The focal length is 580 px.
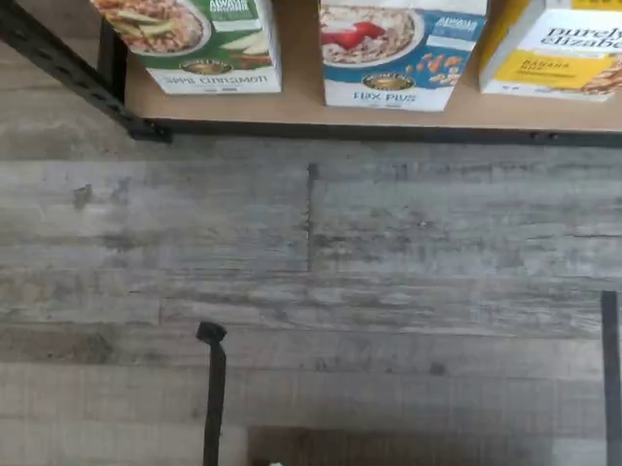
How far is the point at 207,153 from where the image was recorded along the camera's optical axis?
0.721m

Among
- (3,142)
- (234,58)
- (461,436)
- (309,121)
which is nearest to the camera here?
(234,58)

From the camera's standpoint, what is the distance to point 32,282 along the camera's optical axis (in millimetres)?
723

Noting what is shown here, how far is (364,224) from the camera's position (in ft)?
2.302

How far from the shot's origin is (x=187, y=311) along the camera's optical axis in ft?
2.325

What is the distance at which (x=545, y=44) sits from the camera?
1.606ft

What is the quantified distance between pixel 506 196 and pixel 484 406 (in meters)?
0.246

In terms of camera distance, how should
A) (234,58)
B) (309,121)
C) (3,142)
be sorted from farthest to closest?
(3,142)
(309,121)
(234,58)

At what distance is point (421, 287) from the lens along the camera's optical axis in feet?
2.273

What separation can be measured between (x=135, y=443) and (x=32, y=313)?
20.2 centimetres

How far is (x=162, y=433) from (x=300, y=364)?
18.4cm

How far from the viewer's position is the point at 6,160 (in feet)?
2.413

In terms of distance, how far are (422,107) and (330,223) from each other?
0.582 ft

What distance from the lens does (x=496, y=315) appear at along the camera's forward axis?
68.6cm

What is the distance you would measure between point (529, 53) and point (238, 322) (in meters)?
0.427

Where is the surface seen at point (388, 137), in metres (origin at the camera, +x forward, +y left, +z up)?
(0.684, -0.081, 0.124)

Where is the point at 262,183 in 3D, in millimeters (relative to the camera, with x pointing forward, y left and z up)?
(713, 69, 73)

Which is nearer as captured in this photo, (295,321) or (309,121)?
(309,121)

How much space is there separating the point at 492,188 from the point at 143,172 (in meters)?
0.423

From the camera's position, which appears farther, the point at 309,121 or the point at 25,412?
the point at 25,412

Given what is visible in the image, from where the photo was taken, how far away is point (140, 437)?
27.72 inches

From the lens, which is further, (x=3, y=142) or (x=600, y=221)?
(x=3, y=142)

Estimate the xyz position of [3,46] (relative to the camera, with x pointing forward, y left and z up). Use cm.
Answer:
(74.7, 40.1, 25.1)
